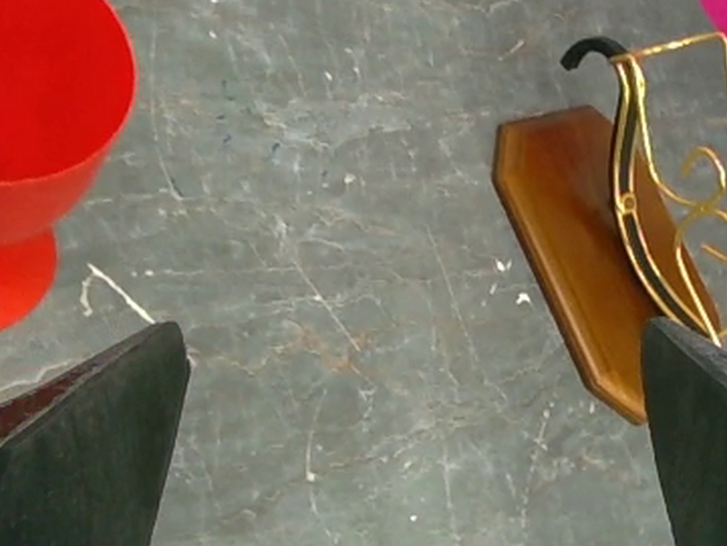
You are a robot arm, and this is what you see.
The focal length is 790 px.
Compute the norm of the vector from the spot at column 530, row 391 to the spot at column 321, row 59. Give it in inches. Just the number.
9.4
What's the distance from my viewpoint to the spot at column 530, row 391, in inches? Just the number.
18.5
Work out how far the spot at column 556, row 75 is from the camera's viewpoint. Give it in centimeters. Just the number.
57.1
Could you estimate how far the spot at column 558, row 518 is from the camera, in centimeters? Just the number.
45.0
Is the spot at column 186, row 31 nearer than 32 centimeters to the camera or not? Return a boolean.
false
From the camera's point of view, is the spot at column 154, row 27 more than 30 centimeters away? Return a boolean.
true
